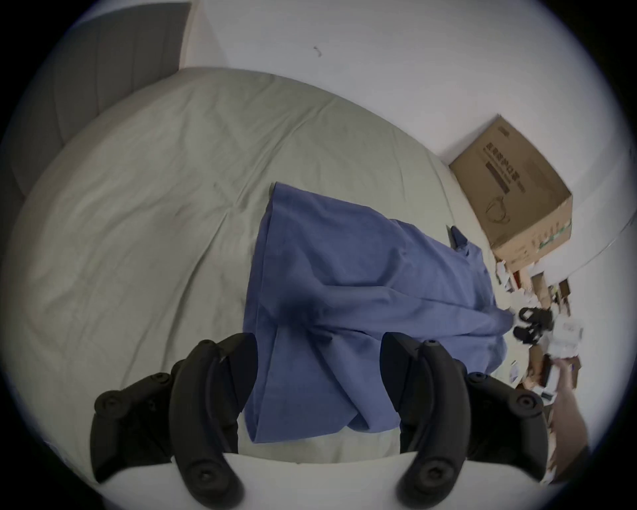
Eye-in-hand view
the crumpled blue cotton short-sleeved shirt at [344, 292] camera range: 19 cm
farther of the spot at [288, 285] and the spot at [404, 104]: The spot at [404, 104]
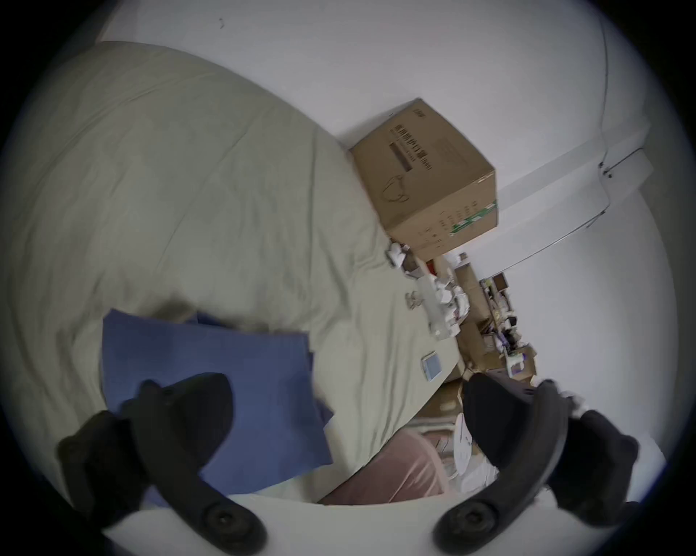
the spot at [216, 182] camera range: 26 cm
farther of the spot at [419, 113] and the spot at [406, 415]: The spot at [419, 113]
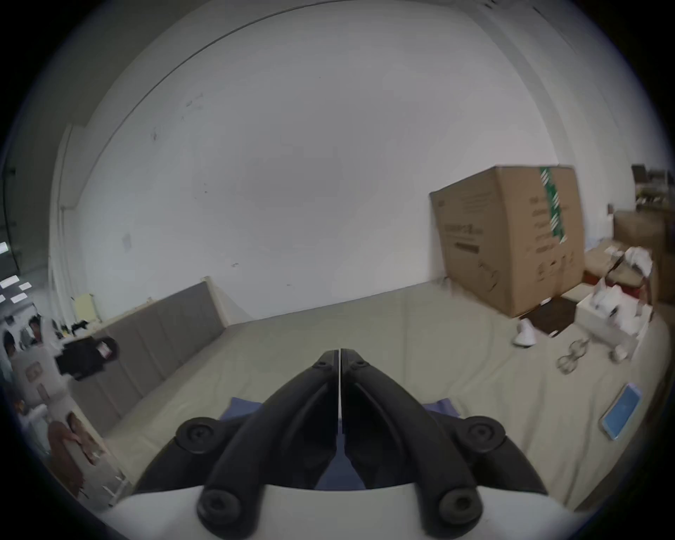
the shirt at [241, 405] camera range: 46 cm
